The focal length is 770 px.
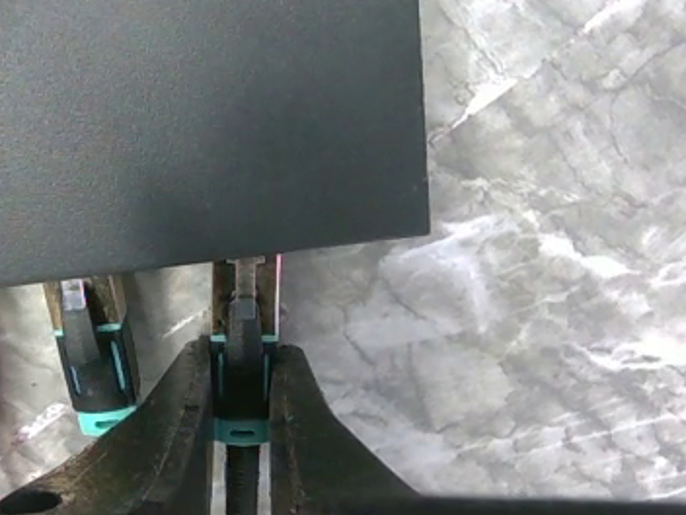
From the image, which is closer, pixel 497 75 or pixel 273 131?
pixel 273 131

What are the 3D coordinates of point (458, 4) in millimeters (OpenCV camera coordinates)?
(19, -43, 133)

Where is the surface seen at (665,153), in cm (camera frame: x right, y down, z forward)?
(5.9, -1.9, 14.6)

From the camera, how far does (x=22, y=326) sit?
0.142m

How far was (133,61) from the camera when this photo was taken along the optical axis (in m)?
0.104

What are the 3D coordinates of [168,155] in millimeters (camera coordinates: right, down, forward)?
(-25, -15, 109)

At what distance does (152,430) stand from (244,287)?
1.46 inches

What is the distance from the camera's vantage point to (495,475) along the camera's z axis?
0.166 m

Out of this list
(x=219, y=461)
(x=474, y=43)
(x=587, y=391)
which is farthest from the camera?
(x=587, y=391)

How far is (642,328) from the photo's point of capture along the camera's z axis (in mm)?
158

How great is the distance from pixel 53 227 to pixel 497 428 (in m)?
0.099

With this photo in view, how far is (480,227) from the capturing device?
146 millimetres

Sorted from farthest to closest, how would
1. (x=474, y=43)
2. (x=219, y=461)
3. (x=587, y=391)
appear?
(x=587, y=391), (x=474, y=43), (x=219, y=461)

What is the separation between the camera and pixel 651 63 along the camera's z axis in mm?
140

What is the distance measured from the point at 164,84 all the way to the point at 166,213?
0.061 ft

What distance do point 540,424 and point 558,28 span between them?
0.258ft

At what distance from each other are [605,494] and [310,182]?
0.344ft

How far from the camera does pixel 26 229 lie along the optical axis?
10.9 centimetres

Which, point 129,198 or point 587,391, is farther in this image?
point 587,391

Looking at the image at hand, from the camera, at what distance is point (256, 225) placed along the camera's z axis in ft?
0.373

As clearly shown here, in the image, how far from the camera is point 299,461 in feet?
0.286

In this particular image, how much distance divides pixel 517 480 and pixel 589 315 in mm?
40

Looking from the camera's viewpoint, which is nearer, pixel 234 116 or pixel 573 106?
pixel 234 116
